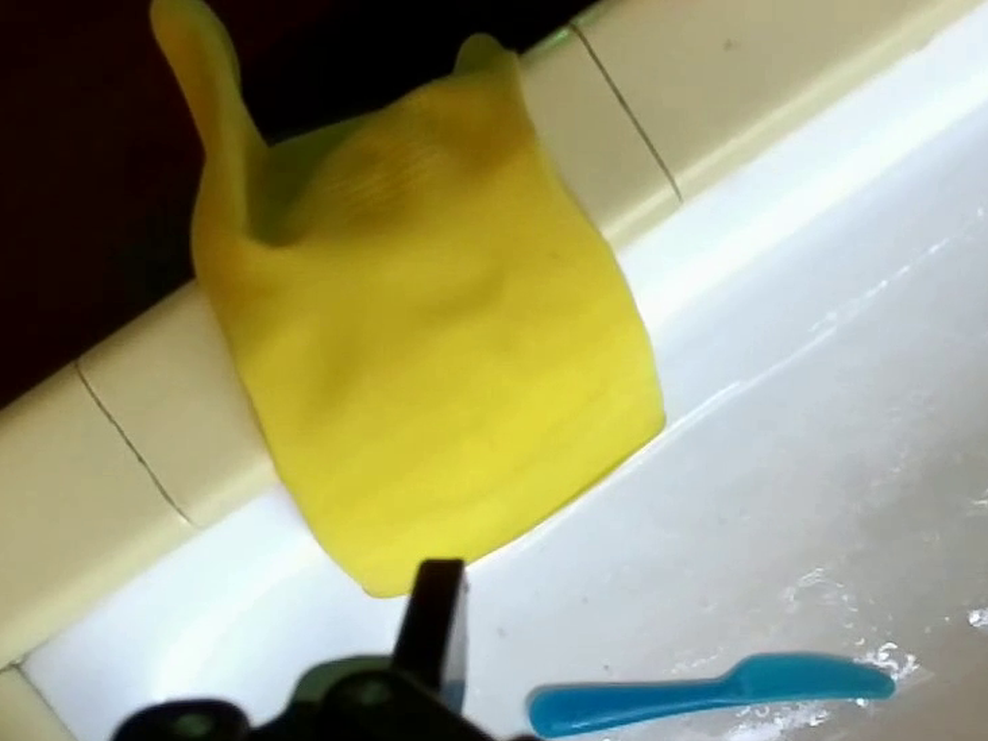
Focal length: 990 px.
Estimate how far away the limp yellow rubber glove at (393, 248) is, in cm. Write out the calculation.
Real size ≈ 9.2 cm
Edge pixels: (220, 320), (558, 180)
Size in pixels = √((558 − 220)² + (320 − 180)²) = 366 px
Depth = focal length × real size ÷ size in pixels = 990 × 9.2 ÷ 366 = 24.9 cm
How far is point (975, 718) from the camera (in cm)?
48.1
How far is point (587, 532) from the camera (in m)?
0.46
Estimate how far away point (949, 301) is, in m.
0.45
